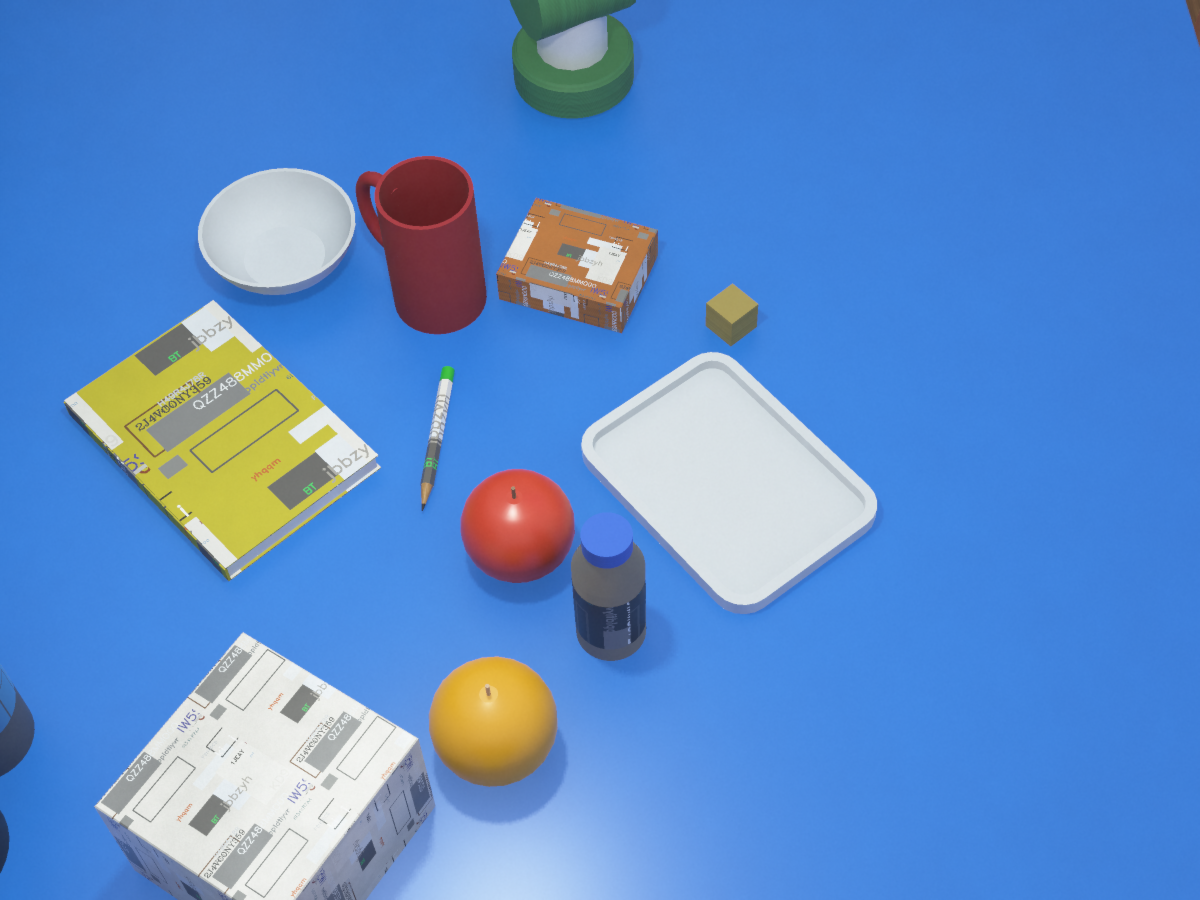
### From this vantage point, how far off is the bowl at (277, 230) (m)? Number only.
1.33

### From this vantage point, how far off is the tray at (729, 481) (m)? Number only.
1.19

### From this vantage point, how far off is the pencil at (436, 433) (m)? Number only.
1.21

### From this vantage point, how far off is the surface at (107, 444) (m)? Number only.
1.21

### From this vantage point, how far off is the box at (578, 265) (m)? Number only.
1.27

### From this vantage point, how far off is the surface at (1170, 260) (m)? Number only.
1.29

### Straight-line distance, the pencil at (436, 433) to the tray at (729, 481) (m)? Number only.
0.20

### Please compute the straight-line distance between the bowl at (277, 230) and the surface at (1113, 337). (in m) Number only.
0.60

